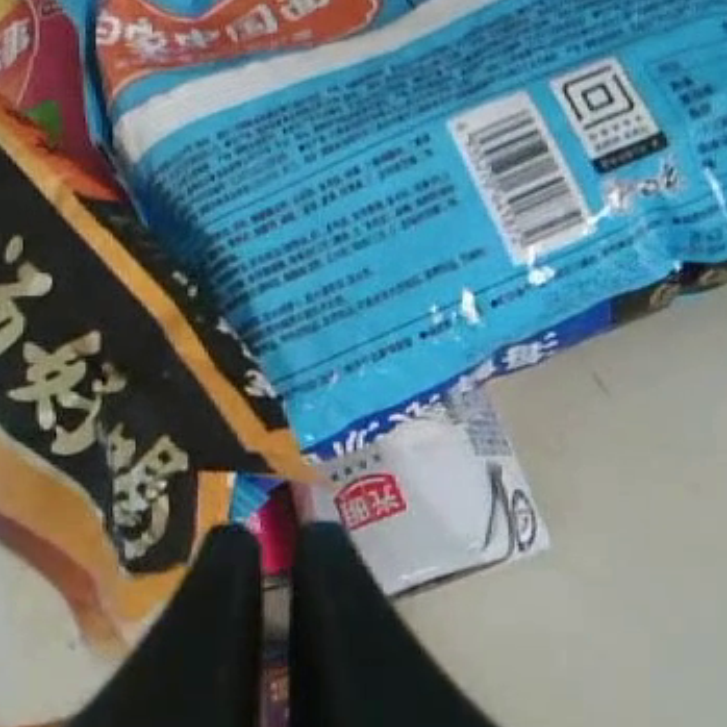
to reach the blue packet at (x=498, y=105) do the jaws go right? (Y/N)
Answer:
Y
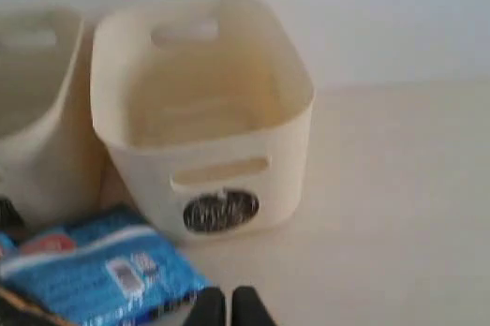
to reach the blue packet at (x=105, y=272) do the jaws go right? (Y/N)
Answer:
N
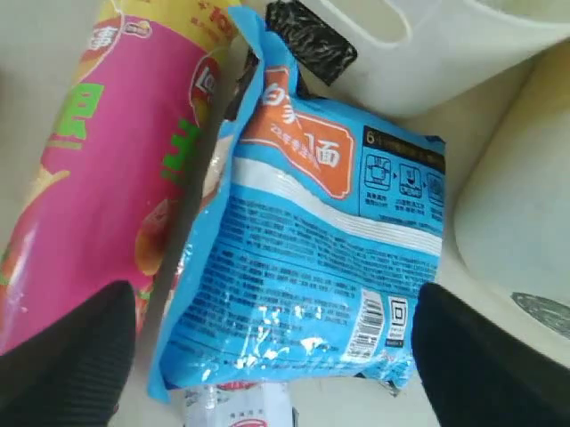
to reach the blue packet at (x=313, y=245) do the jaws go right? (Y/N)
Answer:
Y
